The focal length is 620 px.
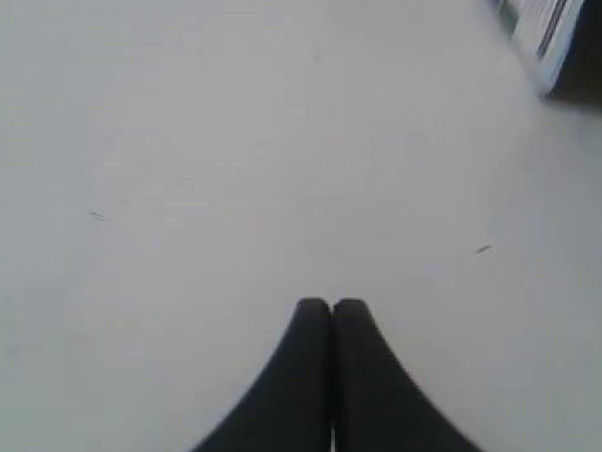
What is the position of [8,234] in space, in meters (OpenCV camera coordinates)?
(-0.147, 0.004, 0.320)

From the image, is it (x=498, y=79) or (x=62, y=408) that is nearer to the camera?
(x=62, y=408)

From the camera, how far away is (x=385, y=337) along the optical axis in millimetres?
310

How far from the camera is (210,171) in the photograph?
384 millimetres

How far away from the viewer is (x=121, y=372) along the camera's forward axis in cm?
27.3

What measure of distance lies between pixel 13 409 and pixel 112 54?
296mm

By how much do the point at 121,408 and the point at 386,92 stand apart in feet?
1.07

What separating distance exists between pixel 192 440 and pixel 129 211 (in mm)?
139

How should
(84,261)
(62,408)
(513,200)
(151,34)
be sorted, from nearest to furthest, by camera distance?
(62,408)
(84,261)
(513,200)
(151,34)

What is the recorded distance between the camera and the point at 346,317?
0.11 meters

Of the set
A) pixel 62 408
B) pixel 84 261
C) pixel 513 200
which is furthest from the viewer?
pixel 513 200

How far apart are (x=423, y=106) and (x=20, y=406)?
352 mm

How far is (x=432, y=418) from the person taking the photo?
80 millimetres

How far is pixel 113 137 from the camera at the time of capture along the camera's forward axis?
0.39 metres

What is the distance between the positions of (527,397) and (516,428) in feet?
0.07

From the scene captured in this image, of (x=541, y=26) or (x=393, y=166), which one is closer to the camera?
(x=393, y=166)

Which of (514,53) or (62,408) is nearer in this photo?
(62,408)

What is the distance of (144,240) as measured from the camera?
332mm

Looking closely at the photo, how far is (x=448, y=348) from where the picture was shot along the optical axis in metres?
0.31

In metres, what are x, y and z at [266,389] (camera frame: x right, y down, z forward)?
(-0.005, 0.022, 0.086)

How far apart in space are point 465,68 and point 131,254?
358mm

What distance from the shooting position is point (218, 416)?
0.27 metres

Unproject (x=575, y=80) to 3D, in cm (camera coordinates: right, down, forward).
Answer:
(23.1, -12.2, 50.7)
